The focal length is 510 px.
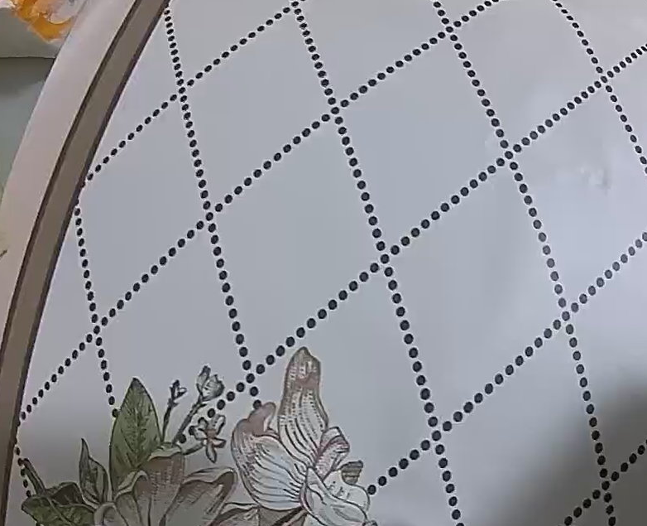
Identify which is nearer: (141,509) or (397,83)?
(141,509)

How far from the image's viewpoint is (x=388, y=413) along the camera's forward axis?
0.229m

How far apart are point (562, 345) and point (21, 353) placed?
11.90 inches

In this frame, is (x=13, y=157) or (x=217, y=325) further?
(x=13, y=157)

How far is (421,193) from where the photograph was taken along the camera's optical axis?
9.94 inches

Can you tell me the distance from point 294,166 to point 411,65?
0.089 meters

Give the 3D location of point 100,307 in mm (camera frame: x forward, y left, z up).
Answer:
(263, 124, -20)

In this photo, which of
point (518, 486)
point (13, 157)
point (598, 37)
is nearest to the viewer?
point (518, 486)

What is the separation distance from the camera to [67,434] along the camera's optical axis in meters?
0.250

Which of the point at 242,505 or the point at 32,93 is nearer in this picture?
the point at 242,505

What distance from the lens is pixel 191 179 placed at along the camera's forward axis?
0.272m

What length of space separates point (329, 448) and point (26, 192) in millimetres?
249

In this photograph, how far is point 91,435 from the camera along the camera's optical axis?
247 millimetres

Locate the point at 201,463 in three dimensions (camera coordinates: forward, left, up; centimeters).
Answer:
(23.3, 6.2, -9.8)

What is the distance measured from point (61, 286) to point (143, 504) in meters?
0.134

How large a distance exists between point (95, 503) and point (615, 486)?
0.280 metres

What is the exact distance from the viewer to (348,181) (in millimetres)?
259

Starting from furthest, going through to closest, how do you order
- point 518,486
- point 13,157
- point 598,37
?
point 13,157, point 598,37, point 518,486

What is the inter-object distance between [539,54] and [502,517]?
0.256 m

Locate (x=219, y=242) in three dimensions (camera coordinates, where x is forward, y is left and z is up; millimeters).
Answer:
(261, 53, 12)

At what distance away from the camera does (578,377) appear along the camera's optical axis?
221mm

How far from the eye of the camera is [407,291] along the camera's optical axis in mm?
242

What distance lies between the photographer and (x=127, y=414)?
0.810 ft
